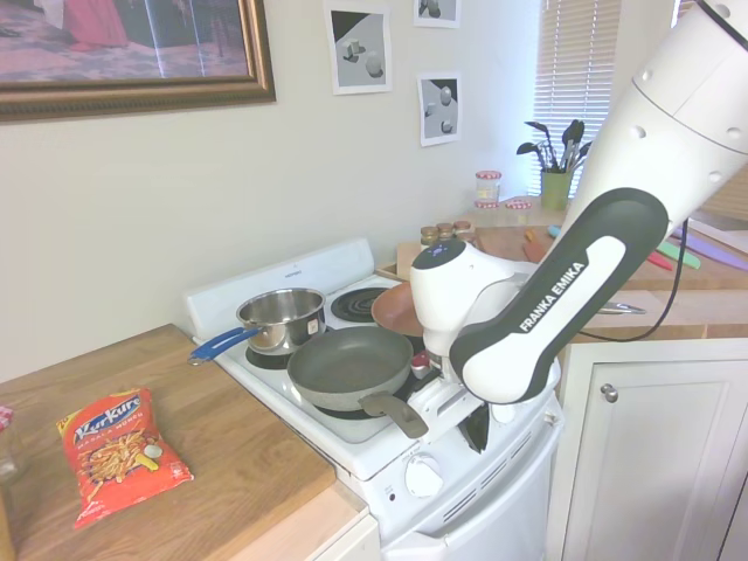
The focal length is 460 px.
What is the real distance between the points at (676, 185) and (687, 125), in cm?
4.2
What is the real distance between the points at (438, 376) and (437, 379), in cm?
0.4
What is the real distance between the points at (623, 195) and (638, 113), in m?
0.065
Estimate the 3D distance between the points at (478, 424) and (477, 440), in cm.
2.4
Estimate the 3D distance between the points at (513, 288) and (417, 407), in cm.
20.6
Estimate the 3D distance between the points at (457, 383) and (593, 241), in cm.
30.6
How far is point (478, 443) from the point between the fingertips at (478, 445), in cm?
2.5
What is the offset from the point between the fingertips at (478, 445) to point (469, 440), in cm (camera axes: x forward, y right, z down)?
-1.5, -1.8, -1.4
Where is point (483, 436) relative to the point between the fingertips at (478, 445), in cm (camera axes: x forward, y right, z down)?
-2.0, 0.2, -2.1
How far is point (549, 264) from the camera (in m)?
0.387
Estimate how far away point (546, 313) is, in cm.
40.1
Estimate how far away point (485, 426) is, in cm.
68.7
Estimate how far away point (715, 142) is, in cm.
32.6
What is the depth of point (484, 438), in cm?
69.5
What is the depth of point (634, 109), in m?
0.354
